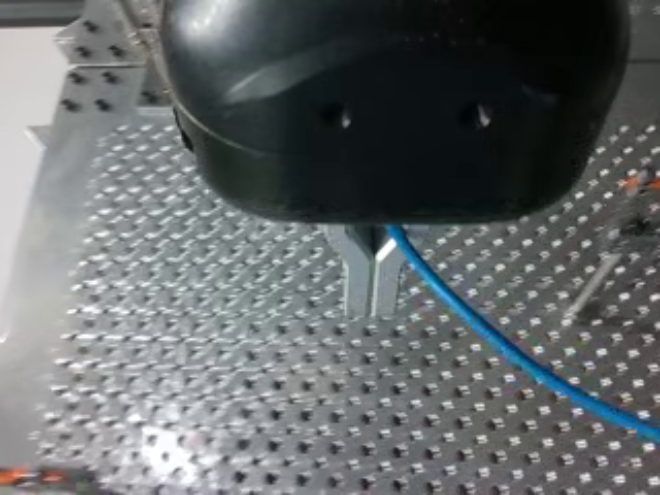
<question>Looking at this photo, what's the depth of point (60, 322)?</question>
<answer>456 mm</answer>
<question>Are the camera and point (640, 54) separated by more than 1000 mm?</question>
<answer>nope</answer>
<question>Camera distance of point (11, 25)?</question>
<answer>649 mm</answer>
<question>Are the camera and point (36, 139) separated by more than 260 mm?</question>
<answer>yep</answer>
<question>Which would the camera see as farther away: point (623, 405) or point (17, 250)?</question>
<answer>point (17, 250)</answer>
<question>Less than 1000 mm between the lens and point (11, 310)?</question>
<answer>yep</answer>
<question>Point (11, 310) is how far from point (60, 322)?</question>
<answer>41 mm</answer>
